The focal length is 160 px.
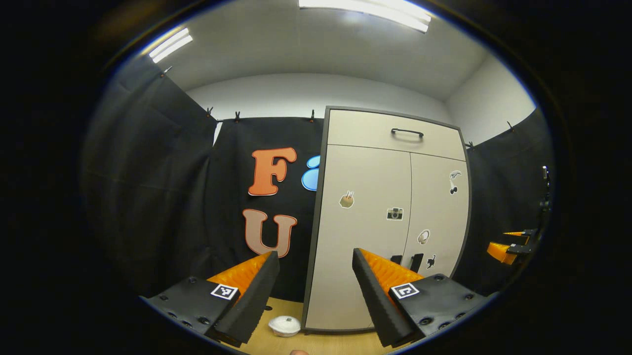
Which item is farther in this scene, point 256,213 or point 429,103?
point 429,103

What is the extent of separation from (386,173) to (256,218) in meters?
0.703

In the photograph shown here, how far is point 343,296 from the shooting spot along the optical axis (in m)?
0.339

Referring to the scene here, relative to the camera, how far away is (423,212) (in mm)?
368

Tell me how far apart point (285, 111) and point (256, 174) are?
44.09 inches

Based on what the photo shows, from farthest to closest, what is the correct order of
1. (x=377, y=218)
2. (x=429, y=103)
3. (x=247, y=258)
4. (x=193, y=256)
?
(x=429, y=103), (x=247, y=258), (x=193, y=256), (x=377, y=218)

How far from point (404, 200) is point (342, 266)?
0.264 metres

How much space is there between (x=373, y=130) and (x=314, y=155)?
0.463 m

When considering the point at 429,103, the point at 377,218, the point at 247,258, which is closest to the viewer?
the point at 377,218

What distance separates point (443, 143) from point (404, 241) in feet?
1.312

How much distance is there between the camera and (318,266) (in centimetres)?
36.8

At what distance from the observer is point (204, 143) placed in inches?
31.31

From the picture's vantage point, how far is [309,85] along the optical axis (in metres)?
1.672

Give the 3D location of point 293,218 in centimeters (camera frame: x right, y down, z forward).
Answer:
(-11.3, 22.8, 78.7)

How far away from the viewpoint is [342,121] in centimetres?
47.3

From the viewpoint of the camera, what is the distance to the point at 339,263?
0.365m

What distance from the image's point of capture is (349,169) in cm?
42.4

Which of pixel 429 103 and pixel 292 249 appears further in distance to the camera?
pixel 429 103

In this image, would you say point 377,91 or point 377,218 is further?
point 377,91

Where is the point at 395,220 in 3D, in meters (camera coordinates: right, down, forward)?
(0.216, 0.125, 0.375)

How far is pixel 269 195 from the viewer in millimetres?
826

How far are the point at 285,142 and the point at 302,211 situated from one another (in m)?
0.474

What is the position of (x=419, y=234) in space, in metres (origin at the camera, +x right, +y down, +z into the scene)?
(0.300, 0.181, 0.354)
